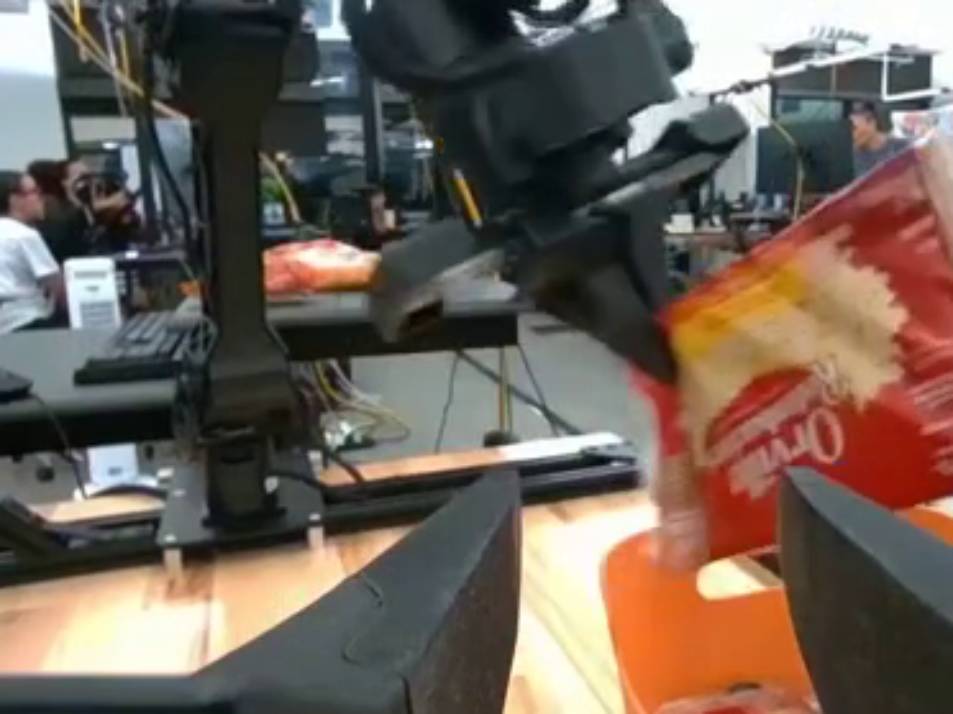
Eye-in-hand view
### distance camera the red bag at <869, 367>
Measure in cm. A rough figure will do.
Roughly 28cm.

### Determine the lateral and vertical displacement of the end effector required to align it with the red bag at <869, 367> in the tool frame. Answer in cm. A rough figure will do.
Shift 9cm right and 5cm down.

